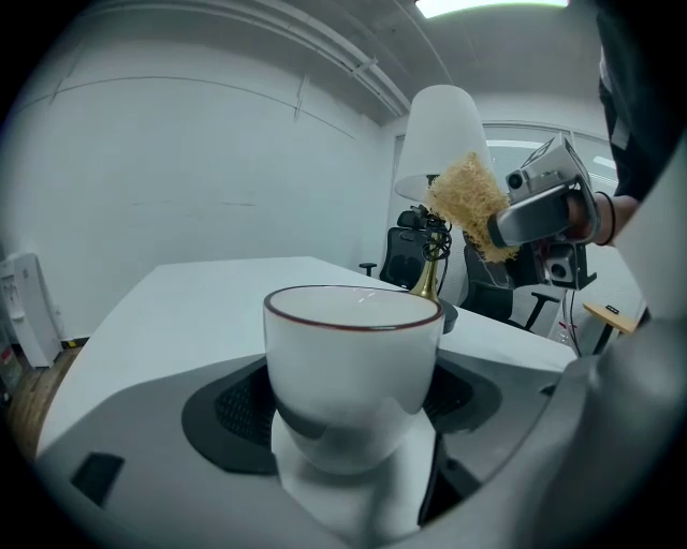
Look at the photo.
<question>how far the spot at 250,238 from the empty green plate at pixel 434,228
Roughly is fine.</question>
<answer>Not in the image.</answer>
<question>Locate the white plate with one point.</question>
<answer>No white plate in view.</answer>
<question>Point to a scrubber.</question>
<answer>468,202</answer>
